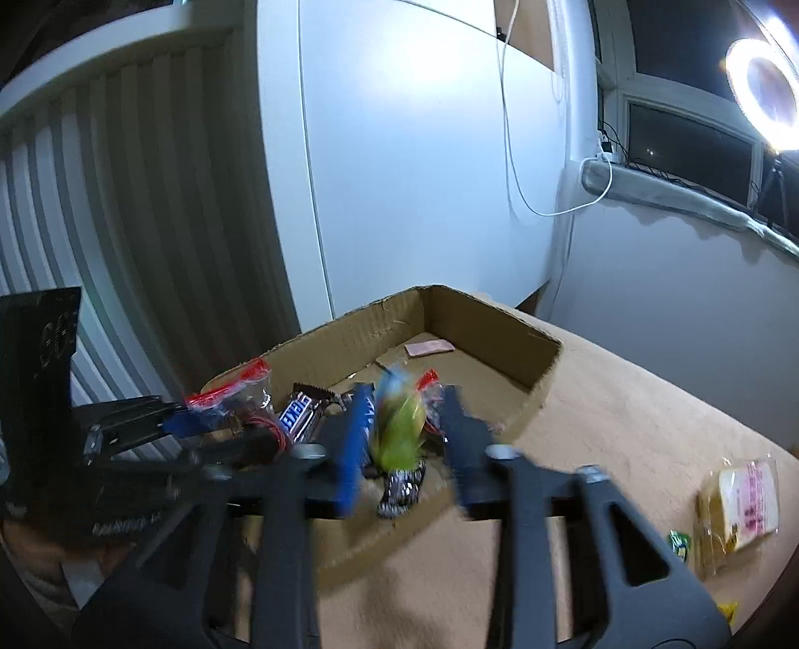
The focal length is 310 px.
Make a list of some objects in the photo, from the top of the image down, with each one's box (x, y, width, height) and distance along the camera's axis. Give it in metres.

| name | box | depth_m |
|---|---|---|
| cardboard box | [263, 286, 298, 305] | 0.287 |
| dark chocolate bar | [279, 383, 59, 61] | 0.226 |
| dark chocolate bar | [378, 458, 48, 61] | 0.186 |

